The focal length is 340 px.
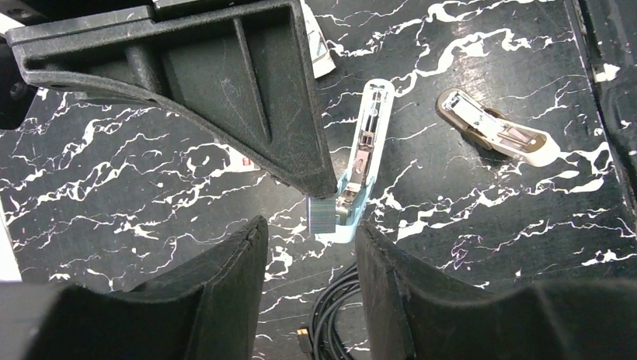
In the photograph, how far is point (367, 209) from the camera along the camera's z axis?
0.340 m

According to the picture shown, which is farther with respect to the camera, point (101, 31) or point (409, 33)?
point (409, 33)

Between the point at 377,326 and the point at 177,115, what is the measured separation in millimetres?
363

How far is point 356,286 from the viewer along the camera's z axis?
0.336m

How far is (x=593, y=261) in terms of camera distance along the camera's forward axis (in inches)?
11.60

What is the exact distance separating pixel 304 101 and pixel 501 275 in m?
0.276

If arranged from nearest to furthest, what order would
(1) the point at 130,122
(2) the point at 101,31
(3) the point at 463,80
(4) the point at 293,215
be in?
(2) the point at 101,31, (3) the point at 463,80, (4) the point at 293,215, (1) the point at 130,122

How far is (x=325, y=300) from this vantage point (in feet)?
1.129

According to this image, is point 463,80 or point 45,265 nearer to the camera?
point 463,80

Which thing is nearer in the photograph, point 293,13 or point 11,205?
point 293,13

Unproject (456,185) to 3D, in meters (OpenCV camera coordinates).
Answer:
(0.131, 0.005, 0.319)

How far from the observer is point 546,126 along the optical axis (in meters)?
0.300

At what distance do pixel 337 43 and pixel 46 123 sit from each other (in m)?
0.392

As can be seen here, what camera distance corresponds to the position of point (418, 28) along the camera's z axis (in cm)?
32.3

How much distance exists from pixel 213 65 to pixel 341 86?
224 millimetres

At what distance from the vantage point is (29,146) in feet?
1.447

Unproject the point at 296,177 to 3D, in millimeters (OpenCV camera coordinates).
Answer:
(-9, -1, 144)

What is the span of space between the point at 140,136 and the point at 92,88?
308mm

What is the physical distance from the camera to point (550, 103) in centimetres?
29.9

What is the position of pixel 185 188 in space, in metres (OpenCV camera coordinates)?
(-0.155, 0.010, 0.388)

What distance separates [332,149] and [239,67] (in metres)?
0.217

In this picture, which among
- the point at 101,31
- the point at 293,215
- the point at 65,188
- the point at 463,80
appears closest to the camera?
the point at 101,31

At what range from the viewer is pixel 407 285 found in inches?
2.94
